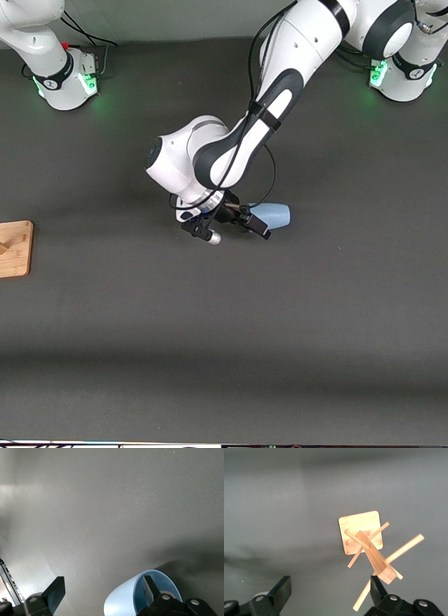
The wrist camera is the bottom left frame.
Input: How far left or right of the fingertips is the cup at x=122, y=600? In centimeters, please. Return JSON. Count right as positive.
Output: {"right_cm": 2.2}
